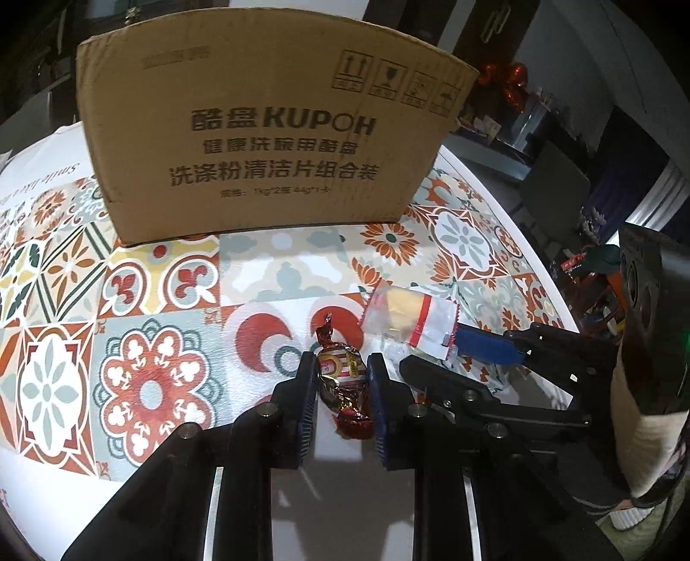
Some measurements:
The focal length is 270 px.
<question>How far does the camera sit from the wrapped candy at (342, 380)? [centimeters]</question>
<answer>11.2 cm.</answer>
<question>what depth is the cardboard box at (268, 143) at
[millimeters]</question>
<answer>126 mm.</answer>
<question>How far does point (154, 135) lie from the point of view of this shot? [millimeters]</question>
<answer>92 mm.</answer>
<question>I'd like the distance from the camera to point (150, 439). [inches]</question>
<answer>3.7 in.</answer>
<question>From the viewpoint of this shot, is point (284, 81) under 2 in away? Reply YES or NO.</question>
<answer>NO.</answer>
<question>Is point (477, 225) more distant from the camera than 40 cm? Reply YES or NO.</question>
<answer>NO.</answer>
